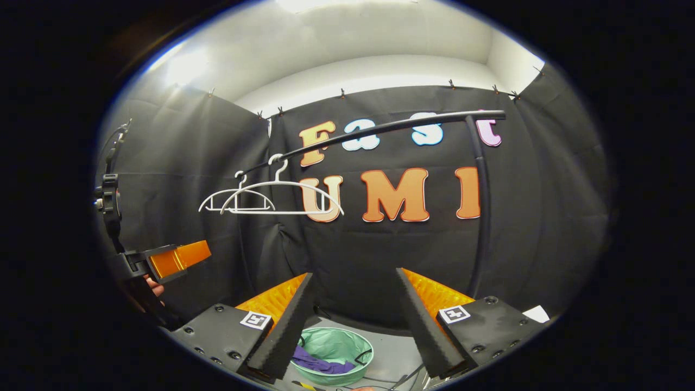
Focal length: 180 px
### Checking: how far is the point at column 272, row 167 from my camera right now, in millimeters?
The camera is 1303 mm from the point at column 272, row 167.

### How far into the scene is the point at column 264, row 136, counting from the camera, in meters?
1.33 m or so.

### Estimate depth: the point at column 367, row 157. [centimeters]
It's about 103 cm away.

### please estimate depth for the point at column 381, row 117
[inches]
Somewhere near 39 in.

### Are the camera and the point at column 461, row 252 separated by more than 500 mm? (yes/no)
yes

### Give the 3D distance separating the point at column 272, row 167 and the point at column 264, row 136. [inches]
My estimate is 15 in.

